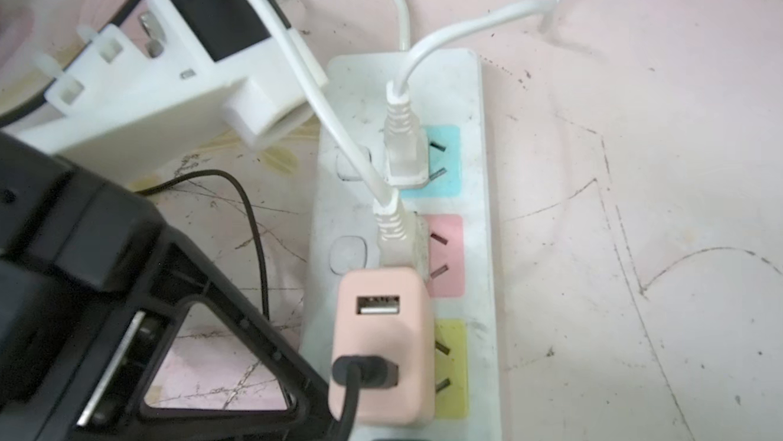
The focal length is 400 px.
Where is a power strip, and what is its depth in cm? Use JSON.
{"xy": [451, 201], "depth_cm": 17.2}
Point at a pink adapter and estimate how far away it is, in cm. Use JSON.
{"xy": [384, 309], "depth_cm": 11.4}
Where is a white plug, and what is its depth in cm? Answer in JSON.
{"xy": [404, 134], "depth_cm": 15.5}
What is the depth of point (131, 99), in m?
0.11
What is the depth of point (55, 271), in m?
0.09
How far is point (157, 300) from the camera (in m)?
0.11
